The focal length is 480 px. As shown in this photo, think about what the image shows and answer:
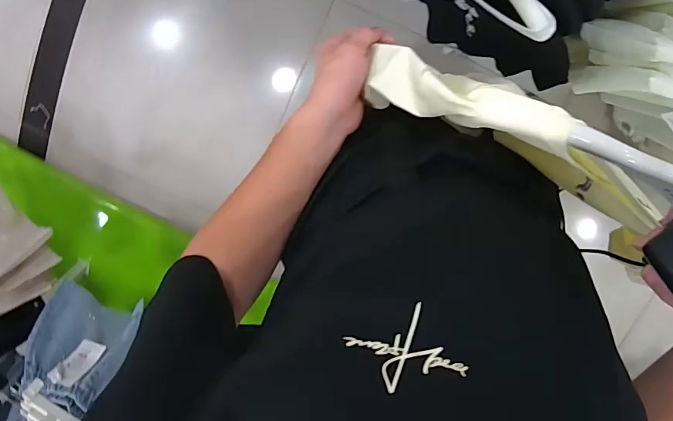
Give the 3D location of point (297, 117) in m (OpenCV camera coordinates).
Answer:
(-0.041, -0.096, 0.481)

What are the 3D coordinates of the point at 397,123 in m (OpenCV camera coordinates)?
(0.069, -0.099, 0.535)

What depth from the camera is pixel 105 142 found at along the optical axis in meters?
1.56

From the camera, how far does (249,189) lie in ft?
1.54

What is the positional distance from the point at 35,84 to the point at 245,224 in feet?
5.08

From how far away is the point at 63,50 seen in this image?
142.3 centimetres

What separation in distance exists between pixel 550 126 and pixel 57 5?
1.71 m

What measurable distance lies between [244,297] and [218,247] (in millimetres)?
56

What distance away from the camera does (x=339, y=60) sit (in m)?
0.49

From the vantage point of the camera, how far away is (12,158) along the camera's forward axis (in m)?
1.53

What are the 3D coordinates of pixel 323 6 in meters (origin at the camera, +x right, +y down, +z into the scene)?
(-0.045, -0.627, 1.369)

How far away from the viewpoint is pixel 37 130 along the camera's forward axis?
151.3 centimetres

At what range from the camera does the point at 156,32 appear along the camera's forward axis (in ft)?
4.78

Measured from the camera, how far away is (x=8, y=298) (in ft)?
2.63

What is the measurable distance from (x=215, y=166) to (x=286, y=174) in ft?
4.04

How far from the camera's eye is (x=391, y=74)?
1.604ft
